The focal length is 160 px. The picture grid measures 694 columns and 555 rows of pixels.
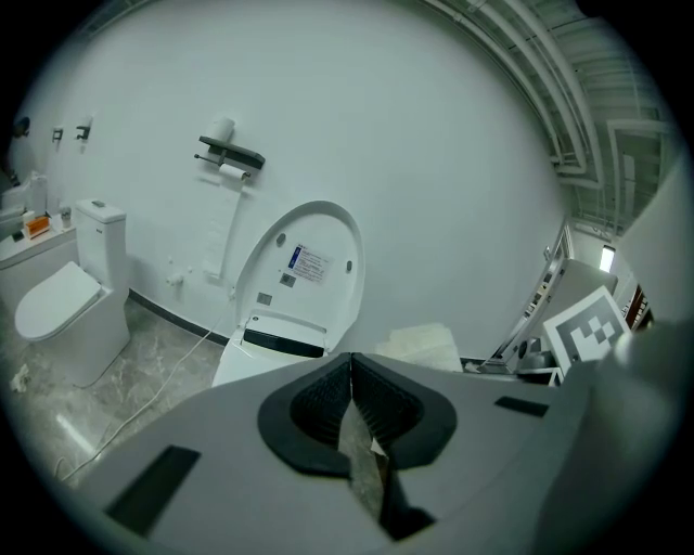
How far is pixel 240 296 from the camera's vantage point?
503 mm

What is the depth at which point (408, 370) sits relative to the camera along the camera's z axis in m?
0.08

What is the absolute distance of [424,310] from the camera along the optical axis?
0.95 metres

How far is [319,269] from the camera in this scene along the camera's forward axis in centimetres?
58.3

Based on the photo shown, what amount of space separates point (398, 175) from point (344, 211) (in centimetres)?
35.5

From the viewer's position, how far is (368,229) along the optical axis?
28.56 inches

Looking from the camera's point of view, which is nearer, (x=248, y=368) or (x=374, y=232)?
(x=248, y=368)

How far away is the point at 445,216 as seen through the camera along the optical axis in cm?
74.9

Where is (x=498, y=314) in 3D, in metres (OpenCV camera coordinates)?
(1.349, 0.349, 1.133)

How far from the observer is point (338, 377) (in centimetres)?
8.9

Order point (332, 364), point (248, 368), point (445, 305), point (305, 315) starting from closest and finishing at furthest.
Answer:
1. point (332, 364)
2. point (248, 368)
3. point (305, 315)
4. point (445, 305)

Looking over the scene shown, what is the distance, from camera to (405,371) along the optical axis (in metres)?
0.08

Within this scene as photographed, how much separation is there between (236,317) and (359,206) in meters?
0.66

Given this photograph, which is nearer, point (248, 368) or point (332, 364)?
point (332, 364)

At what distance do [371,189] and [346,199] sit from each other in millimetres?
121

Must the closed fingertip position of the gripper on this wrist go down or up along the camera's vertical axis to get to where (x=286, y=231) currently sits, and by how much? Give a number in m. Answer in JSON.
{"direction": "up", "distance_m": 0.203}

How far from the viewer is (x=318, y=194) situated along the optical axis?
641 mm

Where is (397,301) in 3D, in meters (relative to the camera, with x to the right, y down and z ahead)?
(0.285, 0.147, 0.896)

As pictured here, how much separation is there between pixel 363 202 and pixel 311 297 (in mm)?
461

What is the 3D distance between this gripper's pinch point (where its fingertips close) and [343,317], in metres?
0.52

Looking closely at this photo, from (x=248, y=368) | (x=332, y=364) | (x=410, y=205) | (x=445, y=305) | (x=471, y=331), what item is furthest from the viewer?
(x=471, y=331)

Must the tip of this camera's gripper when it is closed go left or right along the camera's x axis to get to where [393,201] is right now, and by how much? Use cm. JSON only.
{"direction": "right", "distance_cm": 20.2}

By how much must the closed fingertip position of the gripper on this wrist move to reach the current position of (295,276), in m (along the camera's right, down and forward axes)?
(-0.190, -0.050, 0.453)

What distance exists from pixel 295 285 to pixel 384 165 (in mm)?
630

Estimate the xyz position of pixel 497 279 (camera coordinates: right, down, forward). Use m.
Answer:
(1.118, 0.024, 0.967)

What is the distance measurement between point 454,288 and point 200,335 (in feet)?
5.39

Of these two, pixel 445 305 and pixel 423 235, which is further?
pixel 445 305
